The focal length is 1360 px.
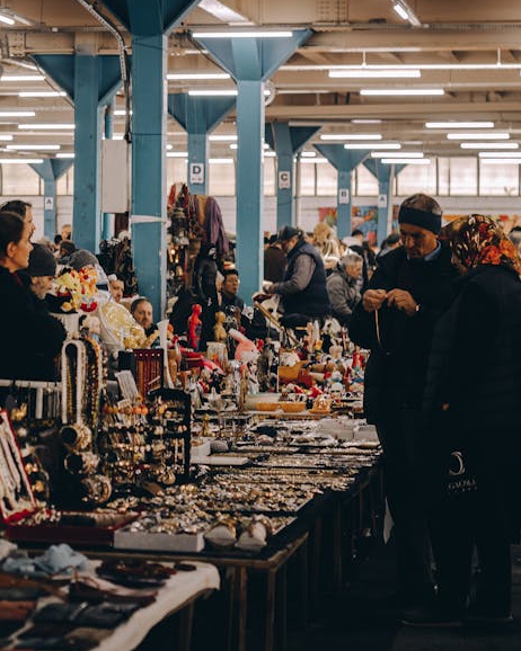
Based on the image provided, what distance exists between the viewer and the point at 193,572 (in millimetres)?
3579

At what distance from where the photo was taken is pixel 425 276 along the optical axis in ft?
16.4

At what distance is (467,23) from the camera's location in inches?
490

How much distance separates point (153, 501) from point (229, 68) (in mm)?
9695

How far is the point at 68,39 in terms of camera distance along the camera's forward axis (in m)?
14.4

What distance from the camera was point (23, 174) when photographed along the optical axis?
34304mm

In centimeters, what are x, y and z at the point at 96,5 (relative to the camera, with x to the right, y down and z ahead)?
(-150, -293, 1246)

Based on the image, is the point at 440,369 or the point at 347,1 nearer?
the point at 440,369

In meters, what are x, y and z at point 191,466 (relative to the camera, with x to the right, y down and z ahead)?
(-0.27, 0.55, 5.30)

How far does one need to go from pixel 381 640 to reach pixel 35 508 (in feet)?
4.34

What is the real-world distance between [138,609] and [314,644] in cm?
157

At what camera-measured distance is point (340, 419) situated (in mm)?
6949

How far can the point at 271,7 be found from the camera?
1252 cm

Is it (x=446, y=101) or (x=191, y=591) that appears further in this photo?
(x=446, y=101)

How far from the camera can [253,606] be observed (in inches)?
187

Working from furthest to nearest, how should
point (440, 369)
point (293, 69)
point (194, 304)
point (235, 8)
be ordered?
point (293, 69), point (235, 8), point (194, 304), point (440, 369)

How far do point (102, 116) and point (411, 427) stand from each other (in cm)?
1054

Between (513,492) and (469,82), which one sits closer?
(513,492)

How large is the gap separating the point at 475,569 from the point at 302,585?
1303mm

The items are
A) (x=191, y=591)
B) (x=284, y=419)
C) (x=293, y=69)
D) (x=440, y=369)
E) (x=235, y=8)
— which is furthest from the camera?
(x=293, y=69)

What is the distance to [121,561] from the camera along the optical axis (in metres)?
3.71

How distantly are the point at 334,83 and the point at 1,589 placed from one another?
1547 cm

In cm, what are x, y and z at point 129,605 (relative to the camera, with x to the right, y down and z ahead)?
(-30, 64, 312)
